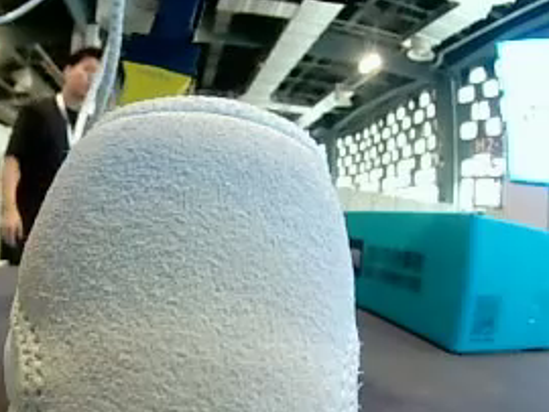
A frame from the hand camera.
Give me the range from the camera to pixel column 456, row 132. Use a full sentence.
From the viewpoint of this photo, pixel column 456, row 132 is 6420 mm away.

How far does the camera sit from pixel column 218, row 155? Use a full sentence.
The range from the camera to pixel column 218, row 155 is 70 mm.

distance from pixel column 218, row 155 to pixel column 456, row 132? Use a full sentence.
Pixel column 218, row 155 and pixel column 456, row 132 are 7117 mm apart.

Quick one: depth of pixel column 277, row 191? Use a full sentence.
Measured from the camera, pixel column 277, row 191 is 71 mm away.

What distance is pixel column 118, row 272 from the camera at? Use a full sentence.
The camera is separated from pixel column 118, row 272 by 58 mm.

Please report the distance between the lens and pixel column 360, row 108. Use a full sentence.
The z-distance from the camera to pixel column 360, row 108 is 7629 mm.

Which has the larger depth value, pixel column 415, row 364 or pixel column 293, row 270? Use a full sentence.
Of pixel column 415, row 364 and pixel column 293, row 270, the camera is farther from pixel column 415, row 364.

